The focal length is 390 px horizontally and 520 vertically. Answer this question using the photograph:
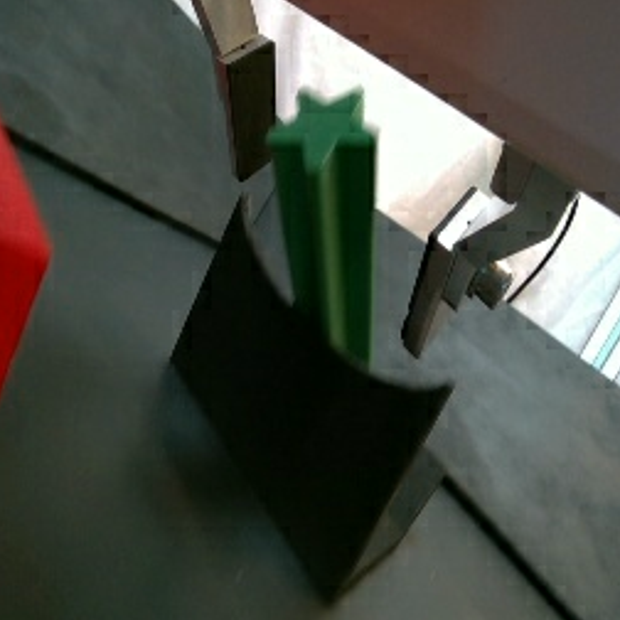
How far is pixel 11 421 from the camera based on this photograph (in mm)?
111

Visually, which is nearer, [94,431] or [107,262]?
[94,431]

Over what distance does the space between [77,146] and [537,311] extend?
0.557 meters

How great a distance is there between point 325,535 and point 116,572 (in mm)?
73

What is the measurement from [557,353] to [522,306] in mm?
133

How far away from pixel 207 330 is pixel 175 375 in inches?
0.94

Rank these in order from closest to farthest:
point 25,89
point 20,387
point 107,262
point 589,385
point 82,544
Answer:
point 82,544 → point 20,387 → point 107,262 → point 25,89 → point 589,385

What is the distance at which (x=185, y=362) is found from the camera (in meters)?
0.193

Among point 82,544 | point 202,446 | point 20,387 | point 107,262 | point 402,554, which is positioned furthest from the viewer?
point 107,262

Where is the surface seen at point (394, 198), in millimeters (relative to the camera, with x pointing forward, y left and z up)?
(660, -145, 143)

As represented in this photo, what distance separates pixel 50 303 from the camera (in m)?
0.167

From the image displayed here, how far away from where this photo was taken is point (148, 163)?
38.7 cm

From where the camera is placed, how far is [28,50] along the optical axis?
0.988 feet

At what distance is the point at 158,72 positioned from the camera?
0.412 metres

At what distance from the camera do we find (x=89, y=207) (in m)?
0.294

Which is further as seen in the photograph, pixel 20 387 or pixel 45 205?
pixel 45 205

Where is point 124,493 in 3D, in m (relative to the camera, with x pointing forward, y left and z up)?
(0.118, 0.058, -0.043)

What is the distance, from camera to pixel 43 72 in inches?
12.13

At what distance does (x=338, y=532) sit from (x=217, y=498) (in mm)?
46

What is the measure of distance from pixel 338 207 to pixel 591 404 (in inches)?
14.69

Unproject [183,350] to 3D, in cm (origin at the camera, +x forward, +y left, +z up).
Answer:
(19.6, 6.5, -1.6)

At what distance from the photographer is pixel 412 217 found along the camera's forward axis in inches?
24.98

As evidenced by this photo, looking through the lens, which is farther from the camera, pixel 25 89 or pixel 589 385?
pixel 589 385
